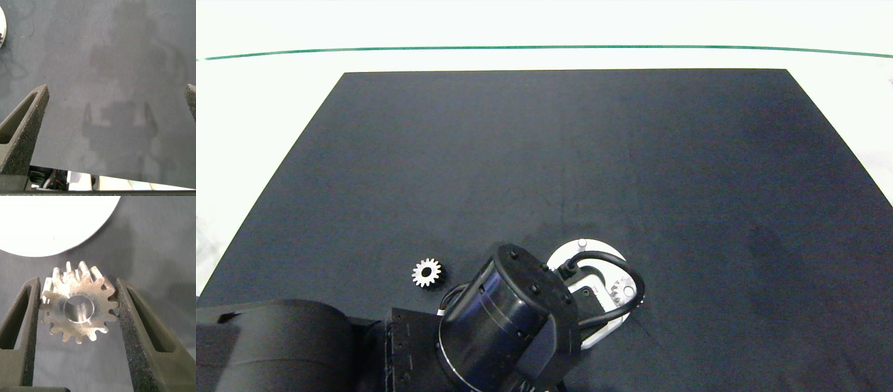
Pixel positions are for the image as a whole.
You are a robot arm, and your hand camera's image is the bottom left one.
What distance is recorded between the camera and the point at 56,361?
19.7 centimetres

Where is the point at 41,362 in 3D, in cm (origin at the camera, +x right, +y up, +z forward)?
(-5.2, -6.4, 19.5)

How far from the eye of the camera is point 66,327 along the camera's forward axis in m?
0.116

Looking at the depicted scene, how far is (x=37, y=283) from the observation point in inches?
4.25

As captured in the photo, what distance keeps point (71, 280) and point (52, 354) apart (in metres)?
0.111

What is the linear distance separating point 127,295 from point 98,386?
13.3cm

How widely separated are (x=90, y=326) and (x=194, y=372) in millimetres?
55

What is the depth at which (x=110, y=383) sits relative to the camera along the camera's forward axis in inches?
8.17

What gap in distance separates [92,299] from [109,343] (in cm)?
9.7

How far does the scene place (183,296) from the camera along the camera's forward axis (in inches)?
7.71

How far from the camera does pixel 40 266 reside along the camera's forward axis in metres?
0.174

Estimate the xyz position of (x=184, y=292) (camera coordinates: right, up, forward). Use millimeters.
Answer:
(70, 1, 195)

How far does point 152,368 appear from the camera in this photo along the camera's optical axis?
75 millimetres

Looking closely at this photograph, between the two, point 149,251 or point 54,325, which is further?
point 149,251

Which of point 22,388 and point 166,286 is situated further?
point 166,286

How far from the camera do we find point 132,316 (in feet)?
0.318

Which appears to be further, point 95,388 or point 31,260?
point 95,388
